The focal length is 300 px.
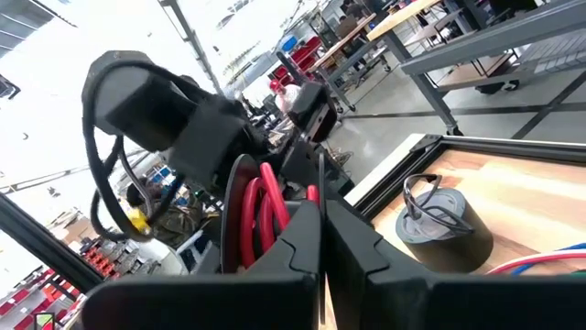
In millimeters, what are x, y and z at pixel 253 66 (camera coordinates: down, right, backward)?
(-1697, -683, -5235)

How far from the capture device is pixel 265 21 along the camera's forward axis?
5.180m

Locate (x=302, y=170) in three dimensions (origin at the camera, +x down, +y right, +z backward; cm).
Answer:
(0.5, 0.8, -21.8)

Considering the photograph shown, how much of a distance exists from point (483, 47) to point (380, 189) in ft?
3.595

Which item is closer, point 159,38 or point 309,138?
point 309,138

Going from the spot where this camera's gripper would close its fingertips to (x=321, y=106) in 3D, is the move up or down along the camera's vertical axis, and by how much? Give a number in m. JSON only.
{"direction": "up", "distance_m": 0.065}

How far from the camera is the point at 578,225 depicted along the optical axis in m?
0.341

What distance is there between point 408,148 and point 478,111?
6.039 feet

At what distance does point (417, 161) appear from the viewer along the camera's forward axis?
2.173 feet

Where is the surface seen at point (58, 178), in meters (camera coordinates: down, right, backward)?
(0.233, -3.490, -4.388)

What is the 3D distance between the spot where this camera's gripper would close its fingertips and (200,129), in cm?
11.1

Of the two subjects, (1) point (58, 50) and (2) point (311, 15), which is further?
(2) point (311, 15)

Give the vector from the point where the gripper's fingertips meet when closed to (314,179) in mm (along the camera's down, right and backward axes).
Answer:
(-6, 6, -112)

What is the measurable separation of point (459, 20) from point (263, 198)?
1.983 metres

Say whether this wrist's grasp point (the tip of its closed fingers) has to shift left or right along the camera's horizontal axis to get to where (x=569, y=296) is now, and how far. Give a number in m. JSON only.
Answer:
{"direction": "right", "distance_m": 0.023}

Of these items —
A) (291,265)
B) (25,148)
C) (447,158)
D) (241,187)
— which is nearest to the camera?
(291,265)

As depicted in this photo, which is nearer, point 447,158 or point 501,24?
point 447,158

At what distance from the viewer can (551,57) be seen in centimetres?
121.1

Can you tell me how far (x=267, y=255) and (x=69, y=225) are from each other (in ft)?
18.161

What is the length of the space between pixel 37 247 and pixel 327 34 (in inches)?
208.89

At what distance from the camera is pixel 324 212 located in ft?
0.310

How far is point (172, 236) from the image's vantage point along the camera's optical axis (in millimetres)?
2370

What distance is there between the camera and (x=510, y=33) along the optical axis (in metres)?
1.184

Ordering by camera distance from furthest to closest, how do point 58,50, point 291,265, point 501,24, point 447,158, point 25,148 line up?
point 25,148 > point 58,50 > point 501,24 > point 447,158 > point 291,265

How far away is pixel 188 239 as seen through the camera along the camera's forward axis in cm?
229.5

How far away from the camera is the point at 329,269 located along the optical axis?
0.090m

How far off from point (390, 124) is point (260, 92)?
2690 mm
